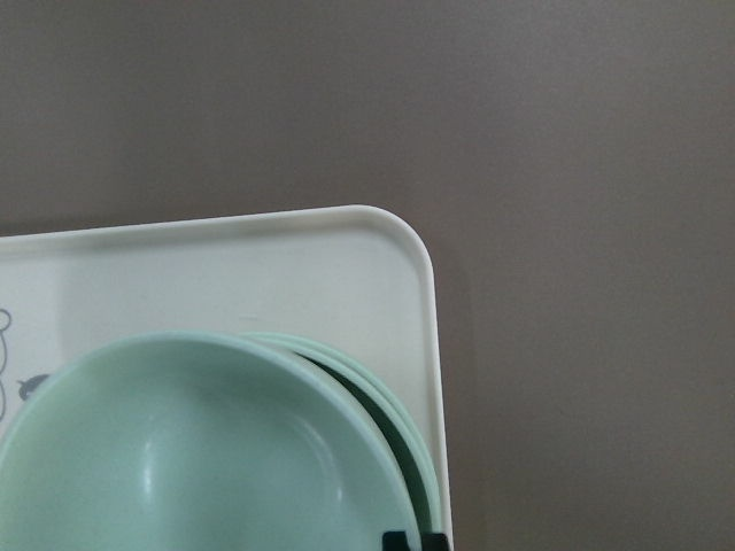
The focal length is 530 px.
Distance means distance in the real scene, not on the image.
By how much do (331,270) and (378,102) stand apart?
0.081 metres

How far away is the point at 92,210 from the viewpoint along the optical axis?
0.867ft

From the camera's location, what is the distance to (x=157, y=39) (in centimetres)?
25.6

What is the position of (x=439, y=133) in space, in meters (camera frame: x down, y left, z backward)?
(-0.064, -0.032, -0.244)

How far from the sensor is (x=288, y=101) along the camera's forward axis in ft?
0.823

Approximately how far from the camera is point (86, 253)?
0.264 m

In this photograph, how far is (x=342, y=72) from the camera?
0.247 m

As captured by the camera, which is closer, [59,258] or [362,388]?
[362,388]

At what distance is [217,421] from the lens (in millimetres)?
210

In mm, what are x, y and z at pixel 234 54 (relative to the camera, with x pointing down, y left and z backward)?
(-104, 64, -253)

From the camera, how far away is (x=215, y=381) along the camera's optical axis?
0.207m

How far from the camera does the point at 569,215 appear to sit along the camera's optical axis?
9.42 inches

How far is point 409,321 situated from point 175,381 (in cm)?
10.4

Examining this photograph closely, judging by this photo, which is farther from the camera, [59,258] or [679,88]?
[59,258]

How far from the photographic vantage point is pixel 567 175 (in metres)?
0.238

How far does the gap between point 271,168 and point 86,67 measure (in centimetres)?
10.6

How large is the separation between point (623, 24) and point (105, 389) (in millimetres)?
262

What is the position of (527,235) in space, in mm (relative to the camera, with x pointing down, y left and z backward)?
(-17, -72, -242)

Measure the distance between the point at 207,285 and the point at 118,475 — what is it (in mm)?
92

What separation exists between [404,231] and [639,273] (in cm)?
10.6
